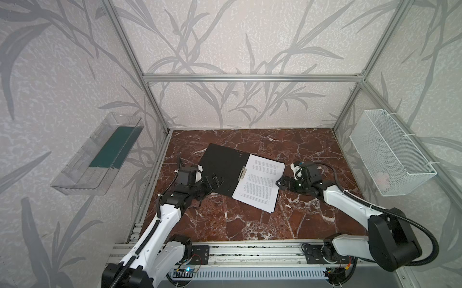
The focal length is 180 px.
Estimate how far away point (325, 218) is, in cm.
85.9
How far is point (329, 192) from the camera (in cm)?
60.3
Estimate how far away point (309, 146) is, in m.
1.162
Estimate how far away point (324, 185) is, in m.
0.636
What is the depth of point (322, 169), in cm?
103.6
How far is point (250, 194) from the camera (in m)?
0.921
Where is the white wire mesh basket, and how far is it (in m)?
(386, 162), 0.814 m
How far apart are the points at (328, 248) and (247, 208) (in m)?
0.379
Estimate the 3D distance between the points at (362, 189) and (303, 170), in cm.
53.2
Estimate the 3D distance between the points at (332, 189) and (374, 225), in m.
0.181
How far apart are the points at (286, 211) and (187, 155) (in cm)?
66.6
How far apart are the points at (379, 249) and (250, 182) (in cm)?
61.2
